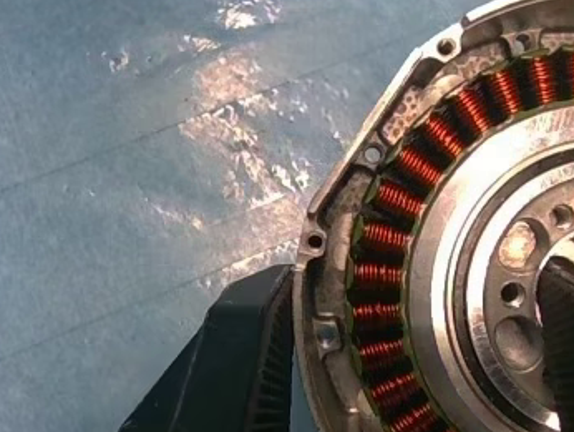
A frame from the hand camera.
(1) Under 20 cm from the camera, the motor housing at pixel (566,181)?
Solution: yes
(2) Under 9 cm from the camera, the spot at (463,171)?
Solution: no
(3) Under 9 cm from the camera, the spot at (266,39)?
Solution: no
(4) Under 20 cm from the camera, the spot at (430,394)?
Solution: yes
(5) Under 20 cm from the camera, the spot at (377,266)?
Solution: yes
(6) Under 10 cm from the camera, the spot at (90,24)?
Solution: no
